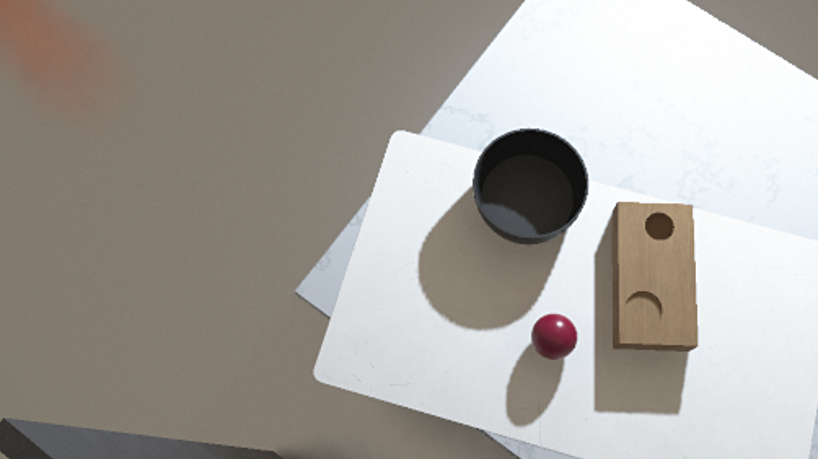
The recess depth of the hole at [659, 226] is 2 centimeters.
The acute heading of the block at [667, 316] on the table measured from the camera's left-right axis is 87 deg.
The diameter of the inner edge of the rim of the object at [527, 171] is 14 centimeters.
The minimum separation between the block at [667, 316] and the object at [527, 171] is 4 centimeters.
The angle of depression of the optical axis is 74 deg.
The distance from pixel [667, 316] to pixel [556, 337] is 14 centimeters.
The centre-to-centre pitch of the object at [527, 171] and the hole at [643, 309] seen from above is 21 centimeters.
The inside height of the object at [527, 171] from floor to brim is 7 centimeters.
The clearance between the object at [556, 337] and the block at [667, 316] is 5 centimeters.
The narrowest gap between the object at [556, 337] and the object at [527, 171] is 9 centimeters.
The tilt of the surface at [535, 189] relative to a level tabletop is 0 deg.
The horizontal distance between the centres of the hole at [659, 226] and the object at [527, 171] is 17 centimeters.
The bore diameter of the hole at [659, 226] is 4 centimeters.
